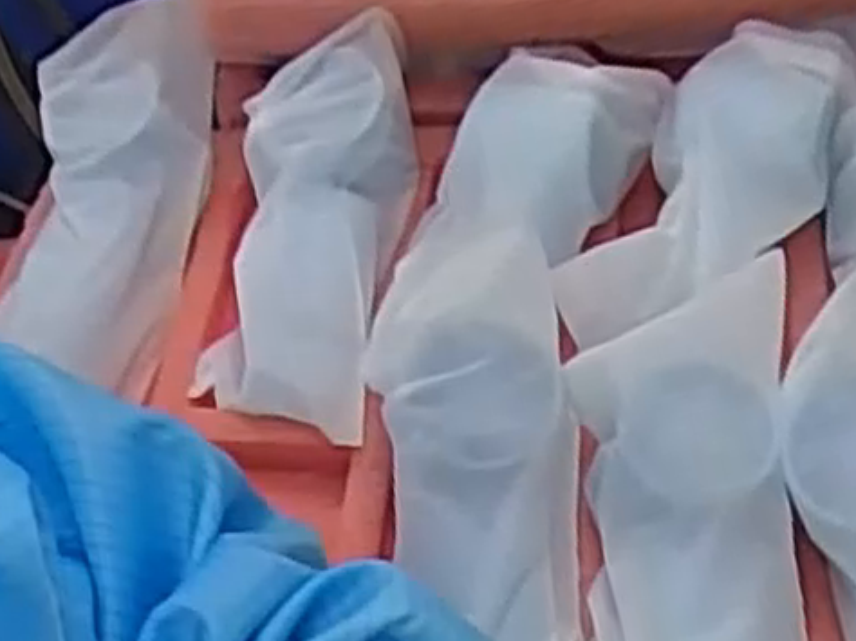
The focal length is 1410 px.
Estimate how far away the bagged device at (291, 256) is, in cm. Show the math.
Edges: (367, 12), (290, 421)
Physical size: about 17.0 cm
Size in the image = sqrt((367 - 290)^2 + (421 - 12)^2) = 416 px
Depth = focal length * physical size / size in the image = 1410 * 17.0 / 416 = 57.6 cm
